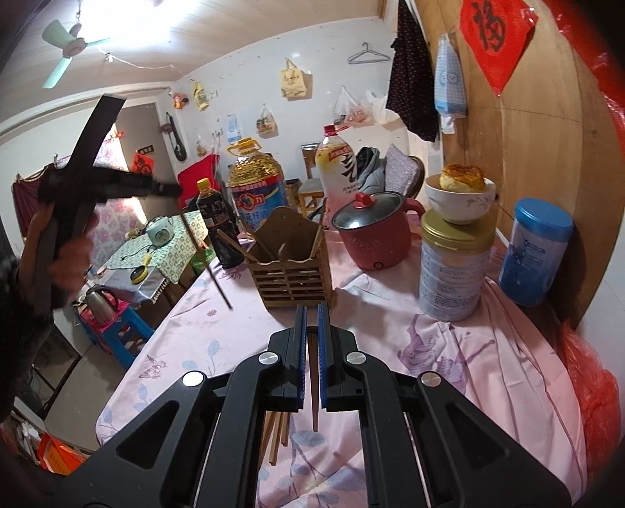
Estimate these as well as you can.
Depth comparison between the spot at (143, 226) and the spot at (364, 149): which is farther? Tell me briefly. Answer: That would be the spot at (143, 226).
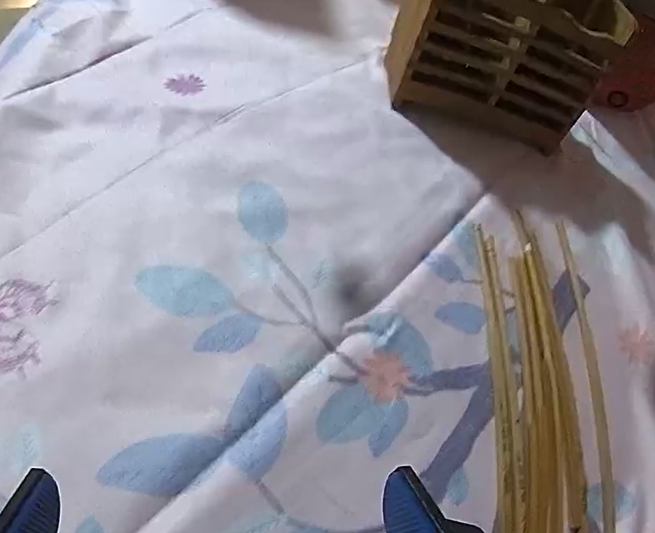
Depth comparison between the spot at (442, 532) and the spot at (337, 497): which is farther? Tell me briefly. Answer: That would be the spot at (337, 497).
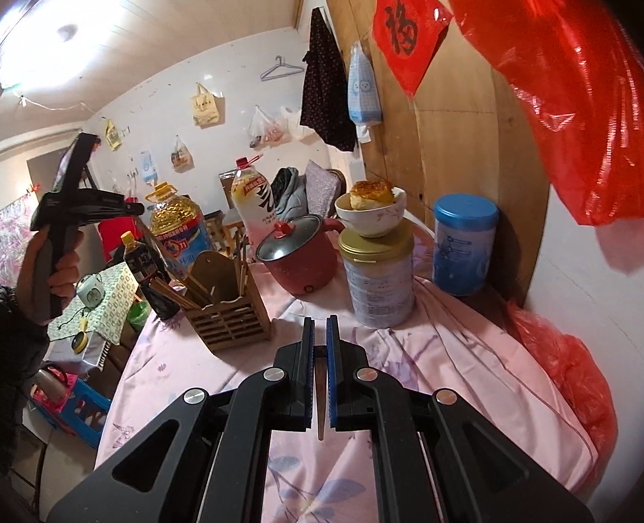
Depth comparison between the spot at (194, 111) and the spot at (282, 256): which is farther? Tell me briefly. Answer: That would be the spot at (194, 111).
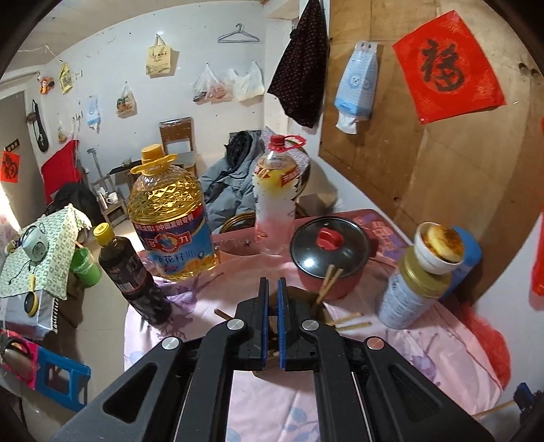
Depth comparison between the spot at (134, 176) and the spot at (403, 367): which is farther? Tell me briefly. Answer: That would be the spot at (134, 176).
